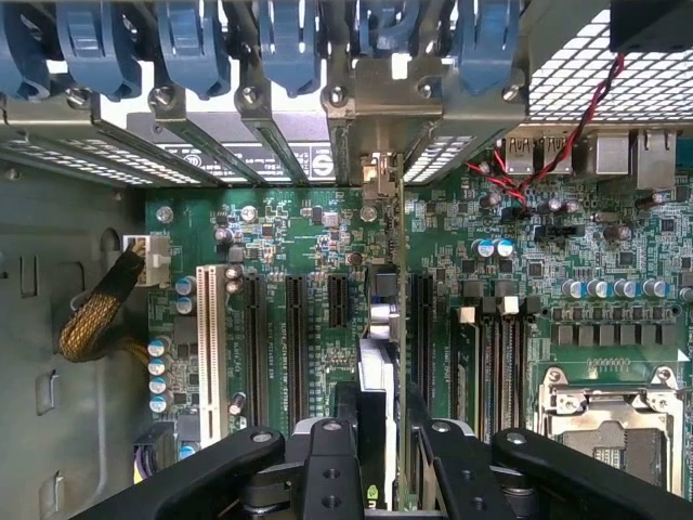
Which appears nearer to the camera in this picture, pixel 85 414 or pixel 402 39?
pixel 402 39

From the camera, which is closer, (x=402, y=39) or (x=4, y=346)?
(x=402, y=39)

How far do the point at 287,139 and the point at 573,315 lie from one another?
0.167 m

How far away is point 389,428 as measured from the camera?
133mm

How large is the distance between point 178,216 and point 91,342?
0.081 meters

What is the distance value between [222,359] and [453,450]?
0.448 feet

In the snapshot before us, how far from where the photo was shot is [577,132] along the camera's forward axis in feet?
0.355

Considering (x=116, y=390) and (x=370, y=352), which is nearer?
(x=370, y=352)

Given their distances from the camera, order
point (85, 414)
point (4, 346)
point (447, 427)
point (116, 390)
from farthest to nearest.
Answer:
point (116, 390)
point (85, 414)
point (4, 346)
point (447, 427)

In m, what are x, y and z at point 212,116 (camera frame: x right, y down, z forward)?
(-0.033, -0.036, 0.105)

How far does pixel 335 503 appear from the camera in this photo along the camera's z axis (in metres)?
0.074

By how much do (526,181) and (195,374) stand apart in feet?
0.594

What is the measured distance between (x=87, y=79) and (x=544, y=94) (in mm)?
131

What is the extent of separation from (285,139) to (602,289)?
168 millimetres

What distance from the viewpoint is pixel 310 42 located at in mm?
86

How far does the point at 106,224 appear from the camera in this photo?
0.189 metres

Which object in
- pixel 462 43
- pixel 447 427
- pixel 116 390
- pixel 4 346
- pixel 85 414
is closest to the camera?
pixel 462 43

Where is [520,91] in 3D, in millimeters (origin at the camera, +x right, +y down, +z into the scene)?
(41, -41, 100)

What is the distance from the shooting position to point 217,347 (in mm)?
198

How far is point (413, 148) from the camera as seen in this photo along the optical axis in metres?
0.133

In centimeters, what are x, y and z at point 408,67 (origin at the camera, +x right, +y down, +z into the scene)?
(1.4, -4.5, 9.8)

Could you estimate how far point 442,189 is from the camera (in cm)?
20.7

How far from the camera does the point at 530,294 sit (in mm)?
211
